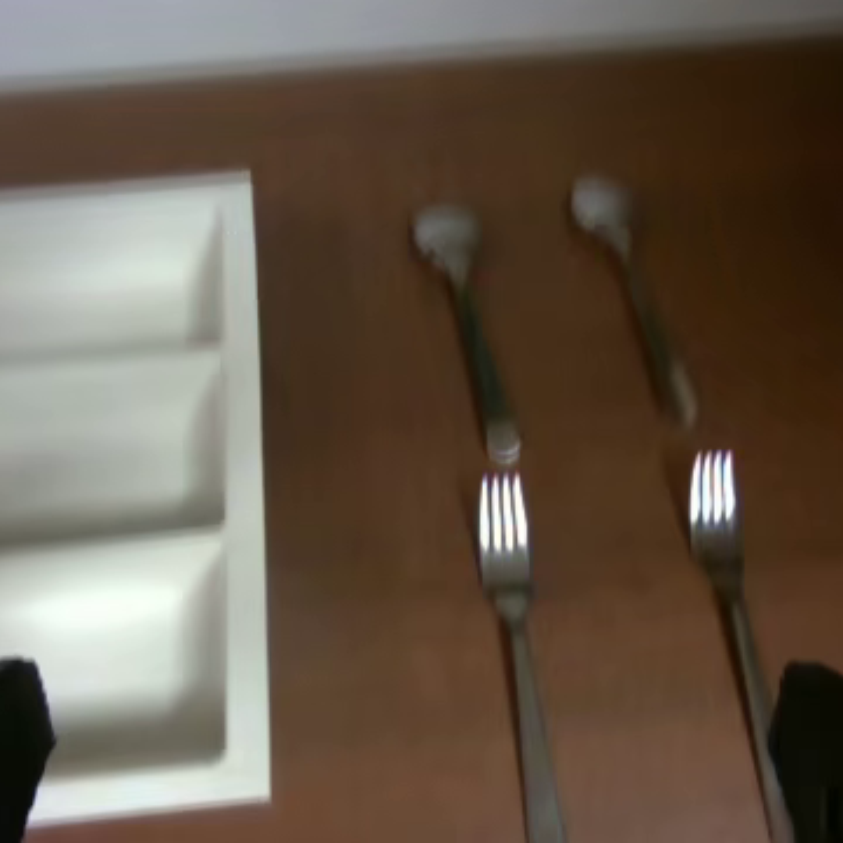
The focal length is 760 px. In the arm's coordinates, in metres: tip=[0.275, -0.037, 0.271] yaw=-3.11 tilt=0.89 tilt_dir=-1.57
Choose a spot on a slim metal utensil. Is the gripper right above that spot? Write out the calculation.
Slim metal utensil: at (446, 230)
Going straight down, the gripper lands at: (381, 768)
Gap right in the image ~ 0.035 m
Gap up in the image ~ 0.310 m
Image right, in the arm's axes = (cos(yaw), sin(yaw)) = (cos(-3.11), sin(-3.11)) = (-1.000, -0.032)
Image up, in the arm's axes = (-sin(yaw), cos(yaw)) = (0.032, -1.000)
Move = gap right * image right + gap up * image up = 0.035 * (-1.000, -0.032) + 0.310 * (0.032, -1.000) = (-0.025, -0.311) m
Target = tip + move = (0.275, -0.037) + (-0.025, -0.311) = (0.250, -0.348) m
Length of the move = sqrt((-0.025)**2 + (-0.311)**2) = 0.312 m
Lined up (within 0.02 m)? 0.312 >= 0.02, so no
